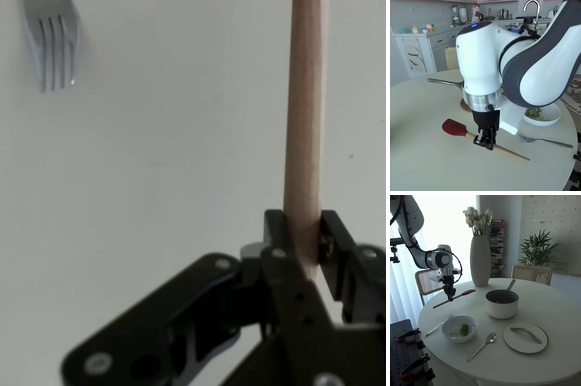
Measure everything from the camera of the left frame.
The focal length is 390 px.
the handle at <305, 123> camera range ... 14.1 centimetres
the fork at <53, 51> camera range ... 20.9 centimetres
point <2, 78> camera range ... 21.9 centimetres
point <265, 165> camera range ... 21.1 centimetres
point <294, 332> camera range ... 8.3 centimetres
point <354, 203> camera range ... 21.0 centimetres
